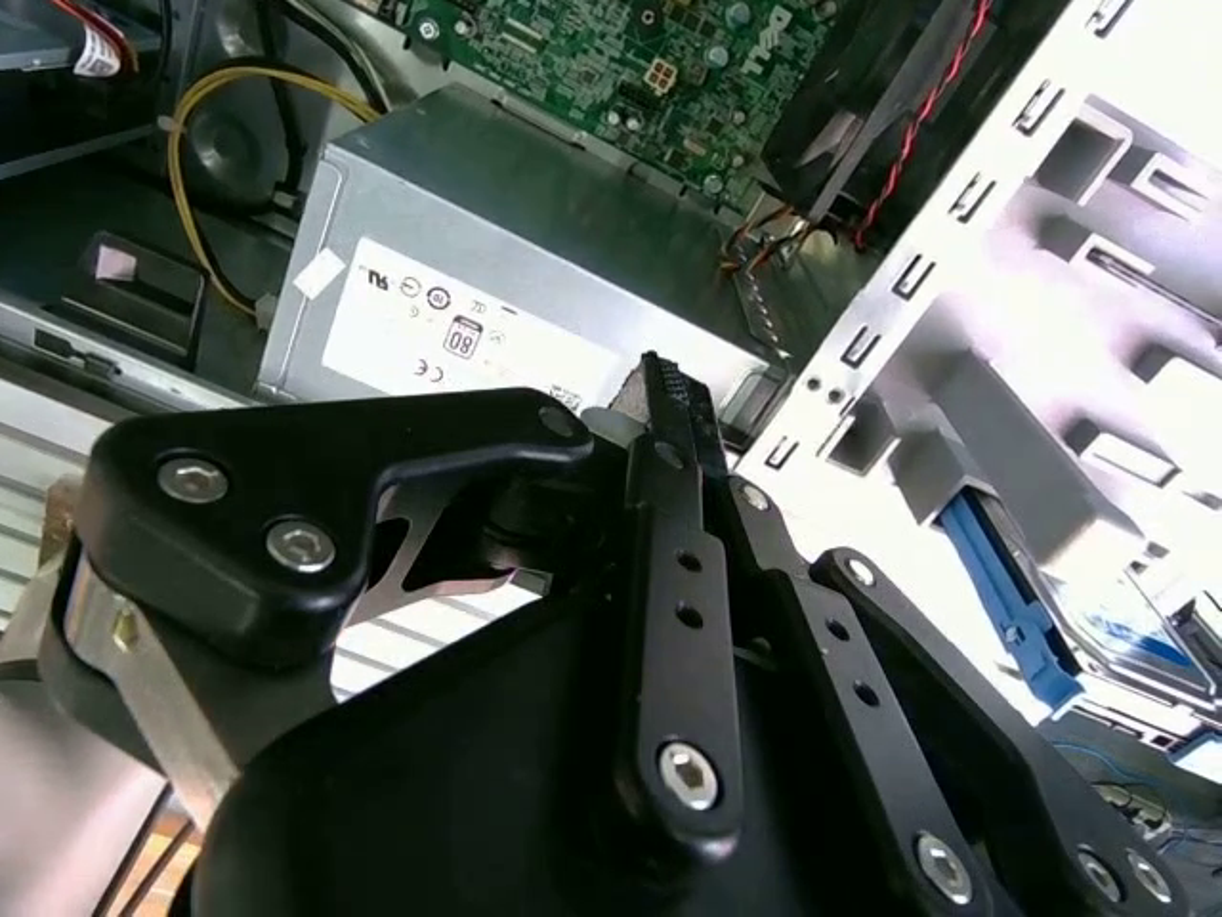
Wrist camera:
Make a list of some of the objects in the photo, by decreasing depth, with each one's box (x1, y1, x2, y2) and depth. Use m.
1. green circuit board: [349, 0, 836, 212]; 0.307 m
2. yellow cable: [168, 65, 378, 315]; 0.278 m
3. silver power supply unit: [260, 86, 819, 430]; 0.203 m

